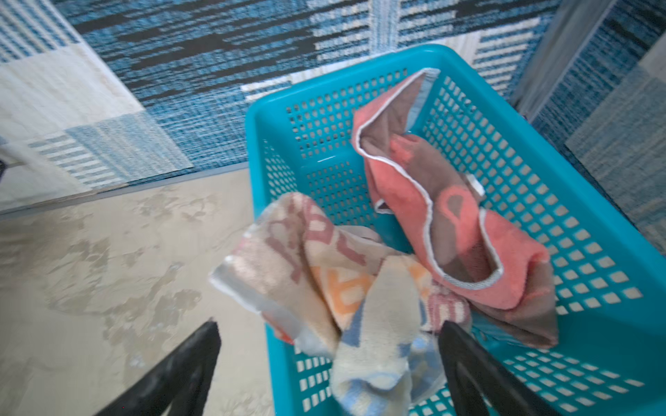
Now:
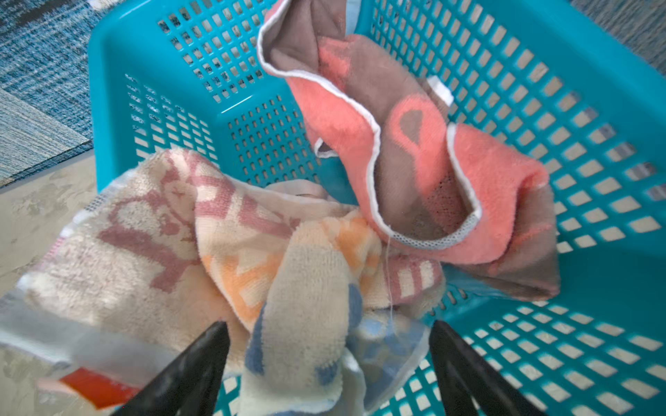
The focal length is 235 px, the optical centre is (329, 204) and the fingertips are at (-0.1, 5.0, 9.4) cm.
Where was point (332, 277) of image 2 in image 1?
[410, 291]
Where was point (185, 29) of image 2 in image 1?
[300, 113]
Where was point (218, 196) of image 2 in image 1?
[325, 229]
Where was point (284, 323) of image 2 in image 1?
[378, 314]
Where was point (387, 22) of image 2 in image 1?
[433, 122]
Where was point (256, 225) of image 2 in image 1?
[346, 253]
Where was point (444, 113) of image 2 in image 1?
[477, 200]
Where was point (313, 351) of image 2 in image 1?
[397, 333]
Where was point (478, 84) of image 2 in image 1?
[502, 186]
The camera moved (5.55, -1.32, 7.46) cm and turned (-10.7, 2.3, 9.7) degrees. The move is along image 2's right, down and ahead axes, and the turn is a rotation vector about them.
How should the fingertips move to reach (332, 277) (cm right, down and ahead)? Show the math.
Match in image 1: (410, 291)
Lens distortion: small
With the camera's turn undone = (410, 291) rotated by (10.7, -2.3, -9.7) degrees = (405, 230)
Parallax in x = 405 - 332 = 73 px
Pixels from centre = 405 - 329 = 76 px
Depth = (focal length * move right - pixels from centre * move ahead) / parallax = (235 * 5.55 - 76 * 7.46) / 73 = (1304.25 - 566.96) / 73 = 737.29 / 73 = 10.1 cm
Right of the camera ~ 0.1 cm
Down from the camera ~ 2.9 cm
Offset = (right, down, depth) - fingertips = (0.1, 2.9, 10.1) - (-0.1, 5.0, 9.4) = (0.2, -2.1, 0.7) cm
Between the fingers? maybe
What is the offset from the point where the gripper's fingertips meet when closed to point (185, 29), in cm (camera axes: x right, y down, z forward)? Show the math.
Match in image 1: (300, 113)
Lens distortion: small
With the camera's turn undone = (300, 113) rotated by (10.7, -2.3, -9.7) degrees = (267, 65)
Parallax in x = 267 - 185 = 82 px
Pixels from centre = 267 - 329 = -62 px
Depth = (focal length * move right - pixels from centre * move ahead) / parallax = (235 * 5.55 - (-62) * 7.46) / 82 = (1304.25 - (-462.52)) / 82 = 1766.77 / 82 = 21.5 cm
Right of the camera ~ -13.3 cm
Down from the camera ~ -15.1 cm
Offset = (right, down, depth) - fingertips = (-13.3, -15.1, 21.5) - (-0.1, 5.0, 9.4) = (-13.2, -20.1, 12.1) cm
Between the fingers? no
